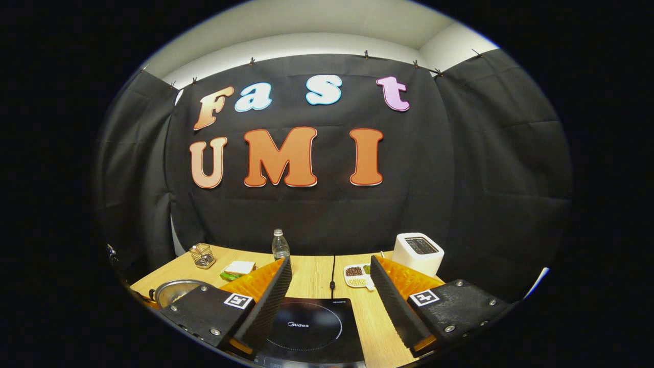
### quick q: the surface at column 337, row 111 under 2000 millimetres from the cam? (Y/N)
Y.

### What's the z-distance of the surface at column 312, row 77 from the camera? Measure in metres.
~0.713 metres.

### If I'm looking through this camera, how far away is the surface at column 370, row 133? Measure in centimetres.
~73.9 centimetres.

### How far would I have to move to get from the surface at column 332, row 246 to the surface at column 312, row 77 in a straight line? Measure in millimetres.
~1044 millimetres.

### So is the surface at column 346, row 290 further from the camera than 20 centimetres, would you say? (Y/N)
Y.

